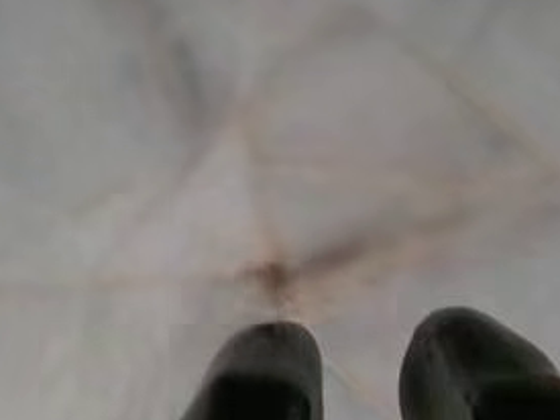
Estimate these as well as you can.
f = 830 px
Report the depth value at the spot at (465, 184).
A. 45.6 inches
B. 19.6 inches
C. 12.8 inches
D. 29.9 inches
D
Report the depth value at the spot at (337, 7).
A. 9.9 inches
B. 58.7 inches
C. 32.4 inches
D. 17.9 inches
C
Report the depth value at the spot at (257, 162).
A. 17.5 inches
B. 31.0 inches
B
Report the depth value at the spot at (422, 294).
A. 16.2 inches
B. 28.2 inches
B
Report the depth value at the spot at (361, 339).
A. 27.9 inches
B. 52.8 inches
A
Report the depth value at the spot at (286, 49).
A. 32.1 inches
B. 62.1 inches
A
